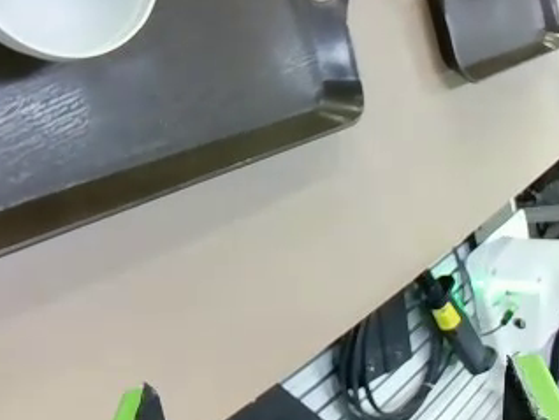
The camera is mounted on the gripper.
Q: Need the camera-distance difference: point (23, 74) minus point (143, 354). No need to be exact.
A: -7 cm
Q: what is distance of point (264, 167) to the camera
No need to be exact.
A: 51 cm
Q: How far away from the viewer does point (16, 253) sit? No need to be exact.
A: 33 cm
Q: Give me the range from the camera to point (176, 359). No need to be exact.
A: 43 cm
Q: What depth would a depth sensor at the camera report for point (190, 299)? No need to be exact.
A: 44 cm
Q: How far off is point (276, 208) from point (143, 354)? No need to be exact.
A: 17 cm
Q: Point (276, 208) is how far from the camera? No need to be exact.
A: 52 cm
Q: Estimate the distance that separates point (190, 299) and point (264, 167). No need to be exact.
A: 13 cm
